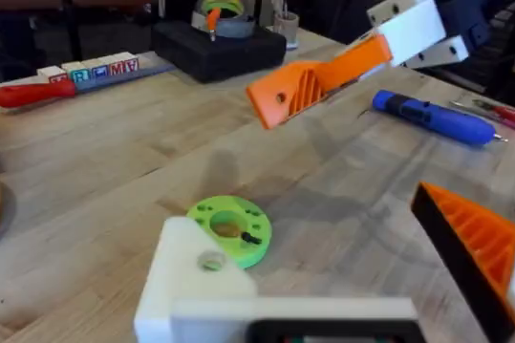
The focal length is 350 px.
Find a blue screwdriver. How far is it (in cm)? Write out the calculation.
Position in the image: (430, 116)
Edges: (430, 130), (438, 105)
Size in pixels = √((438 - 430)² + (130 - 105)²) = 26 px
Actual size ≈ 4.4 cm
Depth = focal length × actual size / size in pixels = 350 × 4.4 / 26 = 59.2 cm
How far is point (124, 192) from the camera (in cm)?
39.2
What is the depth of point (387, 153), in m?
0.54
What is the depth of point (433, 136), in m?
0.61
